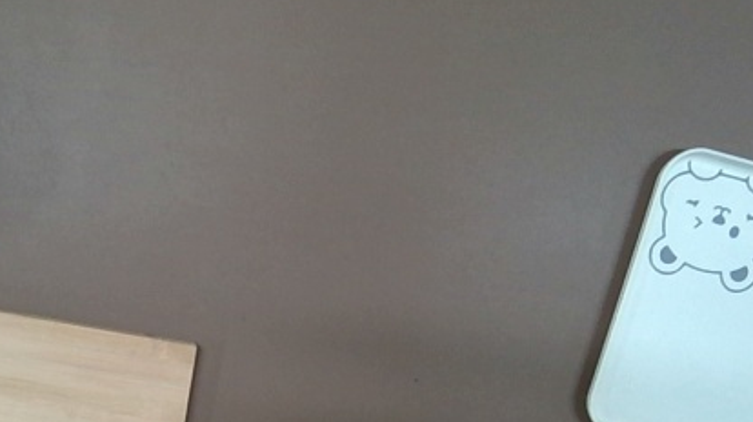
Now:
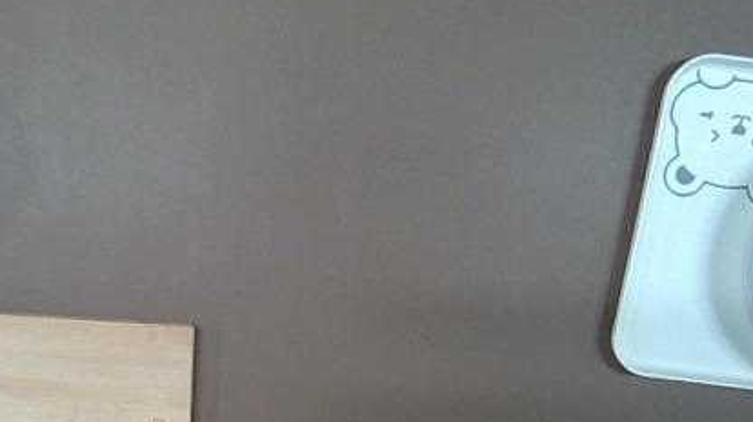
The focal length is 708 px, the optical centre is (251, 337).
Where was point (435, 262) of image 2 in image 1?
[434, 309]
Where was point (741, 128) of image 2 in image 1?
[721, 218]
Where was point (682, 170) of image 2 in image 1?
[666, 250]
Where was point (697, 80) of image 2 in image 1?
[687, 170]
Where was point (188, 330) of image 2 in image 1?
[191, 348]
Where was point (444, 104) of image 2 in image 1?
[459, 162]
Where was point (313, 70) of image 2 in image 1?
[341, 113]
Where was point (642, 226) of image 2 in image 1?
[626, 297]
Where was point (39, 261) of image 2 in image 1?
[50, 264]
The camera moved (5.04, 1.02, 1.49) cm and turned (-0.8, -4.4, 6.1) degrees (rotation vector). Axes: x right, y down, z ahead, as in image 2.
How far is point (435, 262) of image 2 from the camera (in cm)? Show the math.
Same point in image 1: (434, 309)
Lens distortion: small
Without the rotation = (434, 309) rotated by (0.8, 4.4, -6.1) degrees = (489, 276)
Disparity in x = 489 - 435 = 54 px
Pixels from centre = 489 - 251 = 238 px
Depth = (focal length · move right - pixels from centre · move ahead) / disparity = (708 · 5.04 - 238 · 1.49) / 54 = (3568.32 - 354.62) / 54 = 3213.7 / 54 = 59.5 cm
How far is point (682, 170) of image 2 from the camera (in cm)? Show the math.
Same point in image 1: (666, 250)
Lens distortion: small
Without the rotation = (666, 250) rotated by (0.8, 4.4, -6.1) degrees = (731, 186)
Disparity in x = 731 - 682 = 49 px
Pixels from centre = 731 - 251 = 480 px
Depth = (focal length · move right - pixels from centre · move ahead) / disparity = (708 · 5.04 - 480 · 1.49) / 49 = (3568.32 - 715.2) / 49 = 2853.12 / 49 = 58.2 cm
